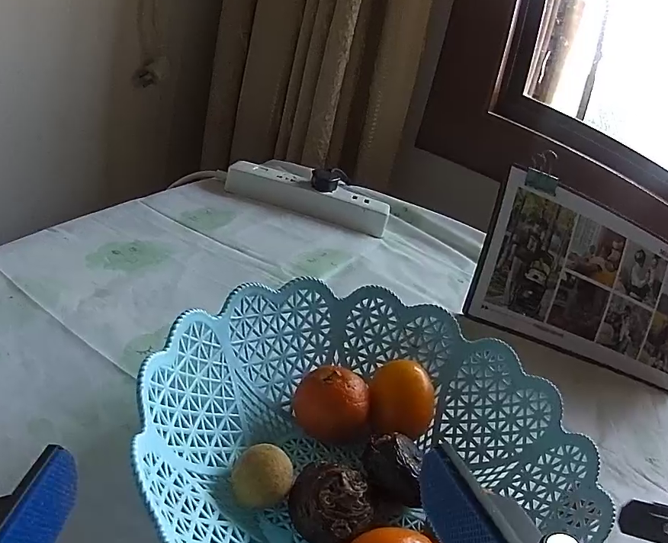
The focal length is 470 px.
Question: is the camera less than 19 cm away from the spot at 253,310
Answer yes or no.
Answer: no

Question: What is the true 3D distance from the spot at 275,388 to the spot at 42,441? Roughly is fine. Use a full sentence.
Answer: The real-world distance between the spot at 275,388 and the spot at 42,441 is approximately 12 cm.

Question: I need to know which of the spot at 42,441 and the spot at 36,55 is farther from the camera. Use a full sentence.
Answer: Seen from the camera, of the spot at 42,441 and the spot at 36,55 the further one is the spot at 36,55.

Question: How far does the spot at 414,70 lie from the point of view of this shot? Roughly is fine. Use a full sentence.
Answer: Looking through the camera, the spot at 414,70 is about 77 cm away.

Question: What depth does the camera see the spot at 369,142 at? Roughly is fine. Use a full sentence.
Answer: The scene depth at the spot at 369,142 is 81 cm.

